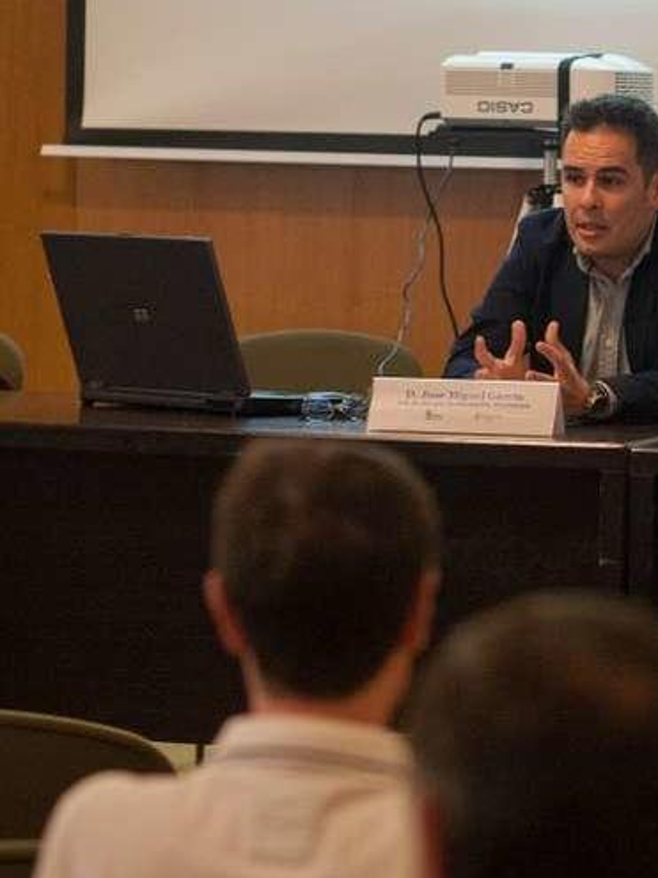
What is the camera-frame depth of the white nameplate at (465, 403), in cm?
611.3
